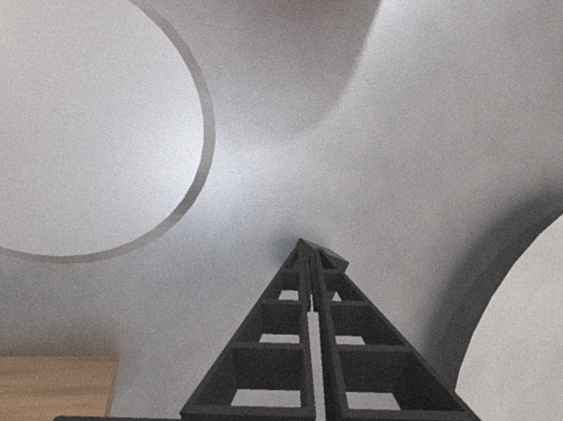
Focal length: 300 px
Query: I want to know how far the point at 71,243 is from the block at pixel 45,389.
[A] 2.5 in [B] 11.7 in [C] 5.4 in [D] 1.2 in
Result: A
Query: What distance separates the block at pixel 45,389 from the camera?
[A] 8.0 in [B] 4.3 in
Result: B
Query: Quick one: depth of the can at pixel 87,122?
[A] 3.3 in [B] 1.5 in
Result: A
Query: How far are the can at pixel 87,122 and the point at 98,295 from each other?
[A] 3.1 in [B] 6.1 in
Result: A
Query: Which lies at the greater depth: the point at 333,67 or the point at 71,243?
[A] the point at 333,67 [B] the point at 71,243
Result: A
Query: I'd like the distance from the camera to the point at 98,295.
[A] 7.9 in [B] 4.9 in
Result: B
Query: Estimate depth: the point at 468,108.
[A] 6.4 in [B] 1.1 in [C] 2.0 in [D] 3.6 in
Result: A
